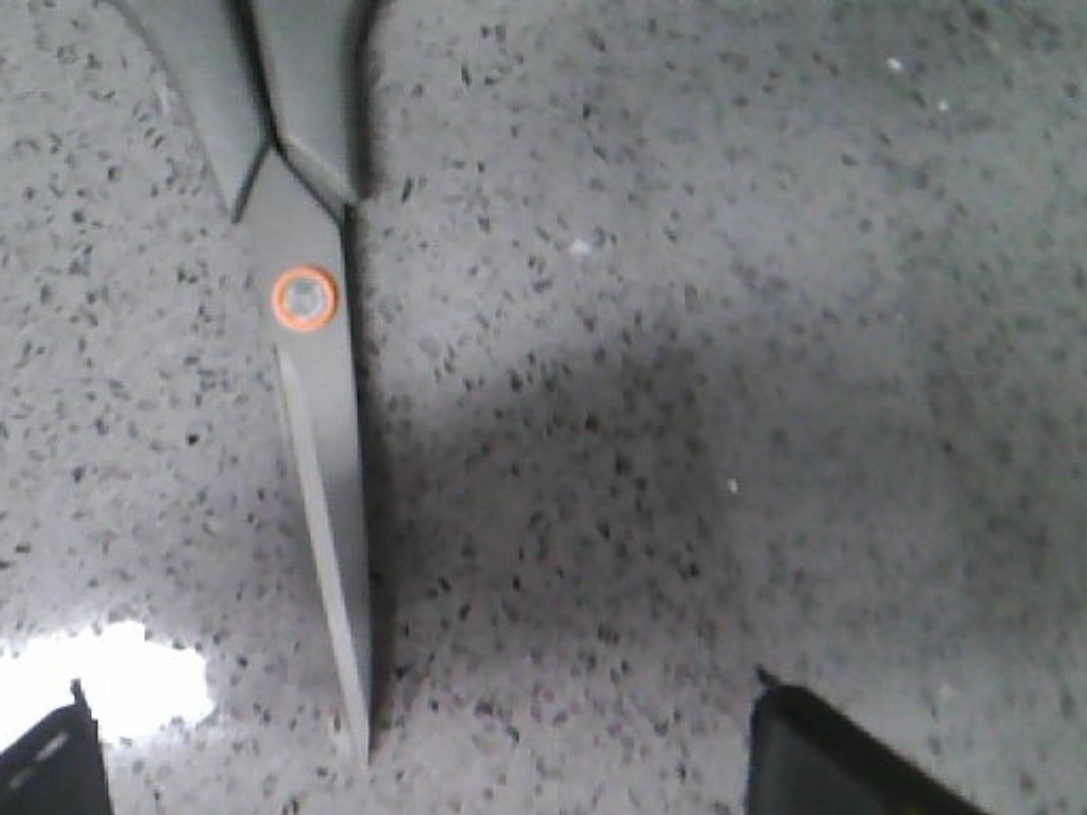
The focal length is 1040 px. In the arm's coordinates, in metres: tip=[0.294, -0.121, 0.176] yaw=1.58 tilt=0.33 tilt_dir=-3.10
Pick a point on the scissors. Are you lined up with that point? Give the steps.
Scissors: at (262, 69)
Where the gripper would land: (435, 652)
Gap right in the picture ~ -0.027 m
Gap up in the picture ~ 0.101 m
Picture right, in the arm's axes = (cos(yaw), sin(yaw)) = (cos(1.58), sin(1.58)) = (-0.009, 1.000)
Picture up, in the arm's axes = (-sin(yaw), cos(yaw)) = (-1.000, -0.009)
Move = gap right * picture right + gap up * picture up = -0.027 * (-0.009, 1.000) + 0.101 * (-1.000, -0.009) = (-0.101, -0.028) m
Goal = tip + move = (0.294, -0.121) + (-0.101, -0.028) = (0.193, -0.149) m
Length of the move = sqrt((-0.101)**2 + (-0.028)**2) = 0.105 m
Lined up (within 0.02 m)? 0.105 >= 0.02, so no
